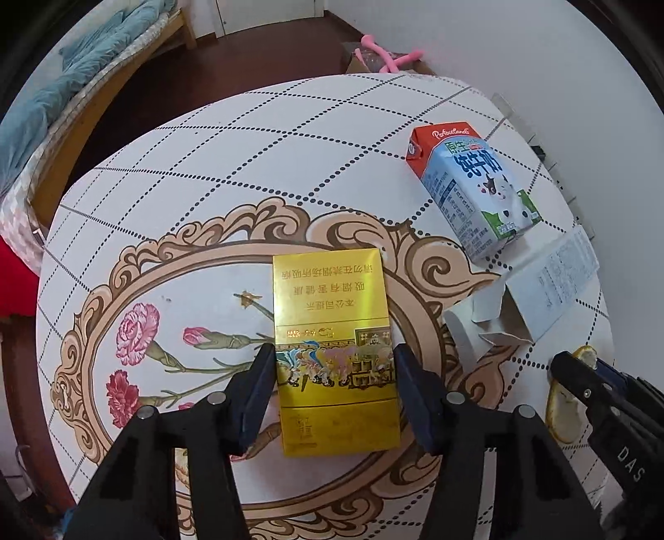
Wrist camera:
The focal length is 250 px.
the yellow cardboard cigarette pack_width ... 52 millimetres
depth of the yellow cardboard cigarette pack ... 108 millimetres
